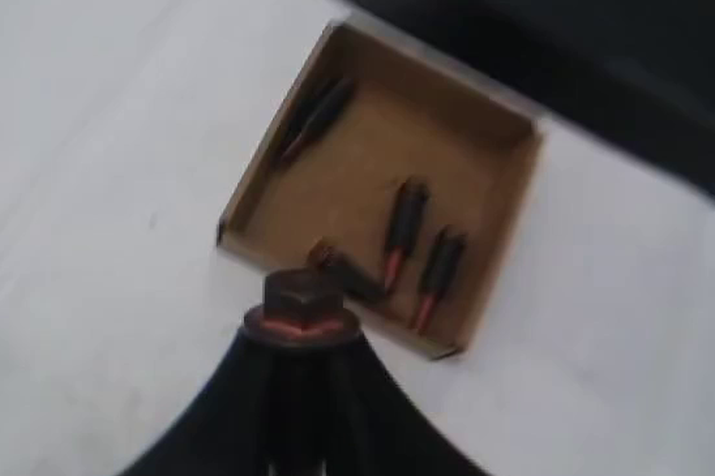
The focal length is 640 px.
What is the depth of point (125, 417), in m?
0.342
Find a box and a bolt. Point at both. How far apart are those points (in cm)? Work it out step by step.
Box: at (424, 119), depth ≈ 43.7 cm
Bolt: at (299, 296), depth ≈ 10.5 cm
Offset in the image plane ≈ 10.8 cm
Depth offset = 43.7 − 10.5 = 33.2 cm
Straight-line distance = √(offset in the image plane² + depth offset²) = √(10.8² + 33.2²) = 34.9 cm
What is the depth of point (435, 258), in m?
0.389
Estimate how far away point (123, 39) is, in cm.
41.8
